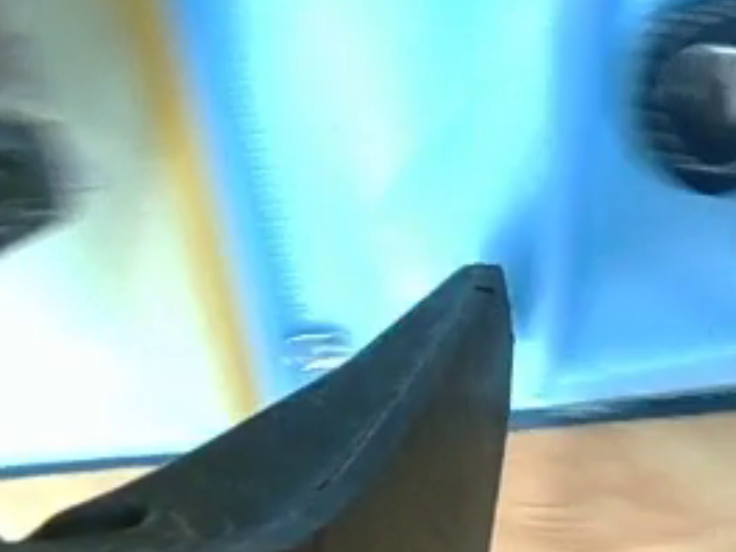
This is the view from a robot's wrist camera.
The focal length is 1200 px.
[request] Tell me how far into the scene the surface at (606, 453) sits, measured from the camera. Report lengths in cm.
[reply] ~17 cm.
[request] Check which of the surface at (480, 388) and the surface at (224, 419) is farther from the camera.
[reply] The surface at (224, 419).
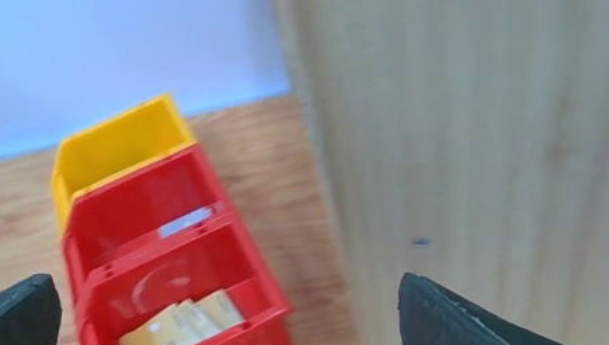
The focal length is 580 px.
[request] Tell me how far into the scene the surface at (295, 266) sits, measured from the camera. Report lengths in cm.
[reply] ~55 cm.
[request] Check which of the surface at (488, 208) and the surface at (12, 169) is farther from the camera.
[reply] The surface at (12, 169).
